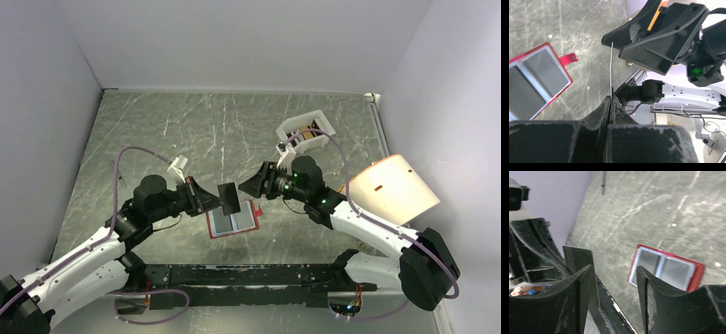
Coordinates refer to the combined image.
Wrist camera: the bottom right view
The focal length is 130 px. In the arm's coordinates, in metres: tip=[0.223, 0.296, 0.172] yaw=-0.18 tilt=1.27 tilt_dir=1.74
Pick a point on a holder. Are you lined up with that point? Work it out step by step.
Holder: at (666, 270)
Where the gripper would land if lowered straight down: (679, 273)
Error right in the image: about -0.026 m
Error up in the image: about 0.007 m
Image right, in the arm's axes = (cos(yaw), sin(yaw)) = (cos(-0.18), sin(-0.18)) = (0.984, -0.179)
Image up, in the arm's axes = (-sin(yaw), cos(yaw)) = (0.179, 0.984)
Move = error right * image right + error up * image up = -0.026 * (0.984, -0.179) + 0.007 * (0.179, 0.984) = (-0.024, 0.012) m
Goal = tip + move = (0.223, 0.296) + (-0.024, 0.012) = (0.199, 0.308) m
Distance to move = sqrt((-0.024)^2 + 0.012^2) = 0.027 m
Lined up (within 0.02 m)? 0.027 >= 0.02, so no
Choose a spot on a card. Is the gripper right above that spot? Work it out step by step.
Card: at (578, 260)
Where the gripper would land if lowered straight down: (679, 273)
Error right in the image: about -0.048 m
Error up in the image: about 0.011 m
Image right, in the arm's axes = (cos(yaw), sin(yaw)) = (cos(-0.18), sin(-0.18)) = (0.984, -0.179)
Image up, in the arm's axes = (-sin(yaw), cos(yaw)) = (0.179, 0.984)
Move = error right * image right + error up * image up = -0.048 * (0.984, -0.179) + 0.011 * (0.179, 0.984) = (-0.045, 0.019) m
Goal = tip + move = (0.223, 0.296) + (-0.045, 0.019) = (0.178, 0.315) m
Distance to move = sqrt((-0.045)^2 + 0.019^2) = 0.049 m
Lined up (within 0.02 m)? 0.049 >= 0.02, so no
